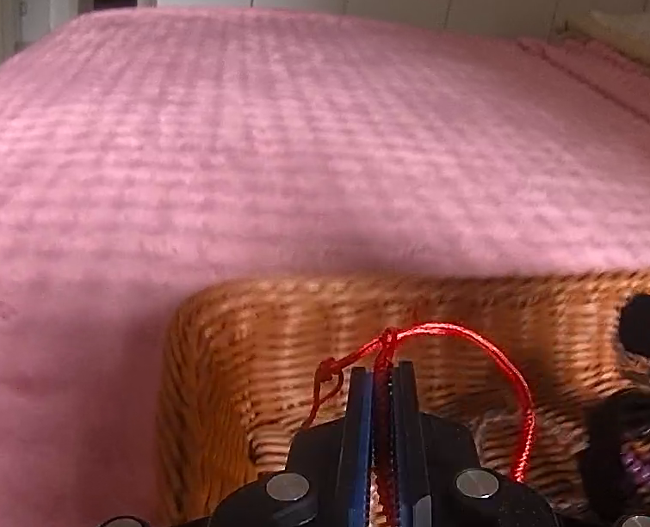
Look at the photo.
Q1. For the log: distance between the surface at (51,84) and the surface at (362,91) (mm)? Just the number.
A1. 424

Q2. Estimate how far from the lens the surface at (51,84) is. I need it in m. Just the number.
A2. 0.612

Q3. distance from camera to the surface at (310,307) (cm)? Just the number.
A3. 23.2

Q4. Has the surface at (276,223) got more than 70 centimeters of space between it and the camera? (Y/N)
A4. N.

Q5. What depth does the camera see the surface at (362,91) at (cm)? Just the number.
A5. 67.7

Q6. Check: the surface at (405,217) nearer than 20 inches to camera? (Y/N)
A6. Y.

